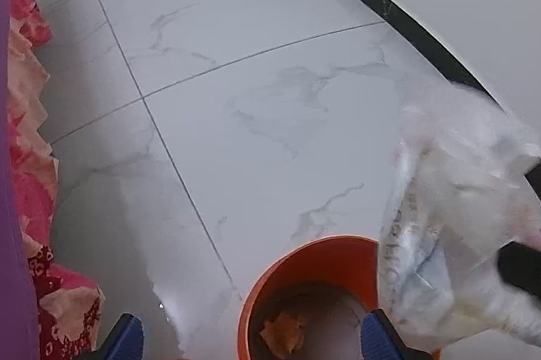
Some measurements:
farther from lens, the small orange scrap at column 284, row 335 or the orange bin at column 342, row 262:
small orange scrap
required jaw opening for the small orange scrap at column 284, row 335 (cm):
7
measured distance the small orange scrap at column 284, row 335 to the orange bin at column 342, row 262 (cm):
16
